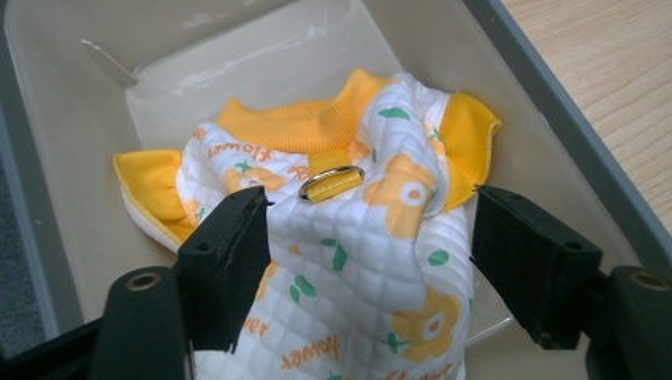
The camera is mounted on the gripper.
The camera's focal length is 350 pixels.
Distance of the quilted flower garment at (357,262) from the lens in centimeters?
11.0 cm.
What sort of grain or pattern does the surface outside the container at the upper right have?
Light wood grain
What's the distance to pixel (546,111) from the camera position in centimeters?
12.9 cm.
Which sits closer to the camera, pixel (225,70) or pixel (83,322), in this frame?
Pixel (83,322).
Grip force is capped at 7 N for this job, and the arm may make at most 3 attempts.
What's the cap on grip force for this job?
7 N
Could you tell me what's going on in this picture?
A small quilted garment, white with a floral print and orange-yellow trim, lies in a grey plastic bin. Two black gripper fingers reach in from the bottom of the view, one on each side of the garment. A light wood-grain surface shows at the upper right.
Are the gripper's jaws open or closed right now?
The jaws are open, with a wide gap between them.
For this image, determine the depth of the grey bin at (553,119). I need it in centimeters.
12.8 cm.
